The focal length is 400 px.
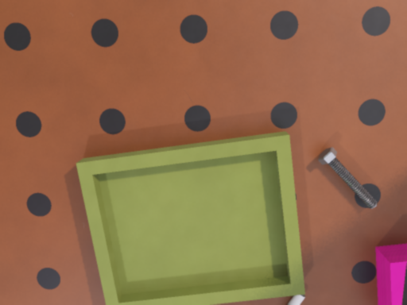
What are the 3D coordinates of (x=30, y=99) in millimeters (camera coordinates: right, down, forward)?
(-99, -30, 228)

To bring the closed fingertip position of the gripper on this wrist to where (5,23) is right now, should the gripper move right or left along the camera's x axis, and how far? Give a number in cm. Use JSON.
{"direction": "left", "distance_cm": 10.5}

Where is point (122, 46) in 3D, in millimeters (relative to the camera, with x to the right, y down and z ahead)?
(-45, -59, 220)

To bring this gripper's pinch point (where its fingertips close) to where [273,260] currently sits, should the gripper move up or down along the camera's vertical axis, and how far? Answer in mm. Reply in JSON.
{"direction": "down", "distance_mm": 31}

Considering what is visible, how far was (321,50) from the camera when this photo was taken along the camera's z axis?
0.713 ft

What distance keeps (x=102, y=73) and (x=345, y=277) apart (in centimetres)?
18.9

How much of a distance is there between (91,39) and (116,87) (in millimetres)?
29

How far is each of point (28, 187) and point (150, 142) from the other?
7.9 cm

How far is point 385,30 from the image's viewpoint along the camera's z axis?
0.214m

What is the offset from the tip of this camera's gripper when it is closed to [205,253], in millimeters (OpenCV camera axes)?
(5, 27, 136)

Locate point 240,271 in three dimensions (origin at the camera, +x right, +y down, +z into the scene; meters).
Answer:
(0.022, 0.072, 0.243)

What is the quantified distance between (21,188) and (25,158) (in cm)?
1.9

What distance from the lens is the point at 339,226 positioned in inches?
9.37

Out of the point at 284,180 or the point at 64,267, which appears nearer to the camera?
the point at 284,180

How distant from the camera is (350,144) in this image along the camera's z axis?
22.8 centimetres

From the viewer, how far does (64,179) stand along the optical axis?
9.33 inches

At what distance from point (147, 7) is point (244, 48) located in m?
0.057

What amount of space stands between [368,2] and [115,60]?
0.458 ft

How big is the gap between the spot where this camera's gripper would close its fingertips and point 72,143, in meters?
0.152

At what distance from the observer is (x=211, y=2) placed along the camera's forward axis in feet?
0.702

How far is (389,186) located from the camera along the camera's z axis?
232mm

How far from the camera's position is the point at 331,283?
246 millimetres

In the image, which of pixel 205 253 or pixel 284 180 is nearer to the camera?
pixel 284 180

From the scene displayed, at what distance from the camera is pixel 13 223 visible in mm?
244
